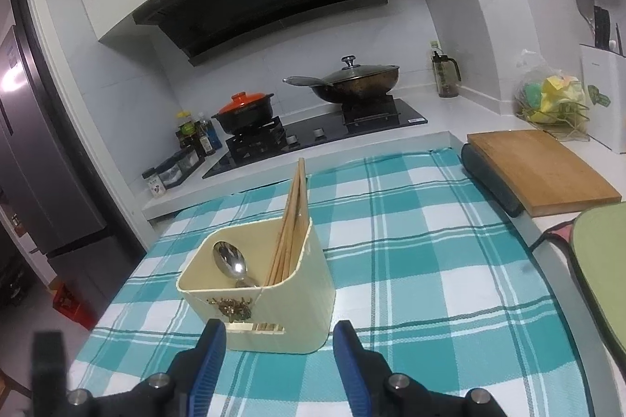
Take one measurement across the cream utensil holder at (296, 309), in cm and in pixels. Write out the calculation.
True size ≈ 17.2 cm
Edge pixels: (253, 350), (258, 221)
Size in pixels = √((258 − 253)² + (350 − 221)²) = 129 px
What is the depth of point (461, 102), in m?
0.751
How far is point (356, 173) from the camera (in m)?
0.678
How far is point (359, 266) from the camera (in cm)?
42.2
